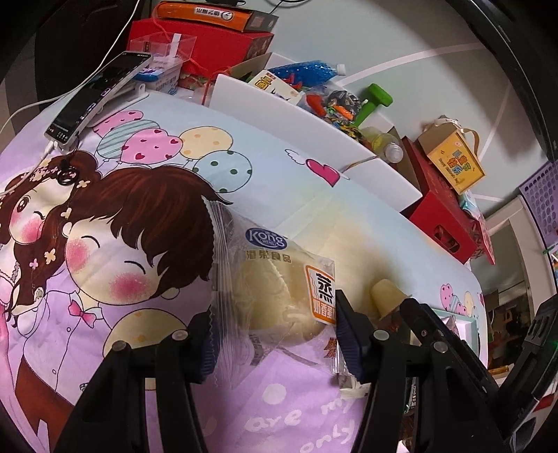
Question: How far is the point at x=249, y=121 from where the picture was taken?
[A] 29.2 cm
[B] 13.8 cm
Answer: [A] 29.2 cm

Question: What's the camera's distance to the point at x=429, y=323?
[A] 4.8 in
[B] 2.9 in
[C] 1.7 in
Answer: [A] 4.8 in

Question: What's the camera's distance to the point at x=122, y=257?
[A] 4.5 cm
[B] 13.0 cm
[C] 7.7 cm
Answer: [B] 13.0 cm

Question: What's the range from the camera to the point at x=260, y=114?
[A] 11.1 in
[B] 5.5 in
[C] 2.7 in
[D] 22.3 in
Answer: [A] 11.1 in

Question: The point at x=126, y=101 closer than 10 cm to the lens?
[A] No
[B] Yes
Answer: [A] No

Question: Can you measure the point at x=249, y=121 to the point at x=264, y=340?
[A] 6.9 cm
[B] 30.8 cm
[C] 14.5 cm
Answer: [B] 30.8 cm

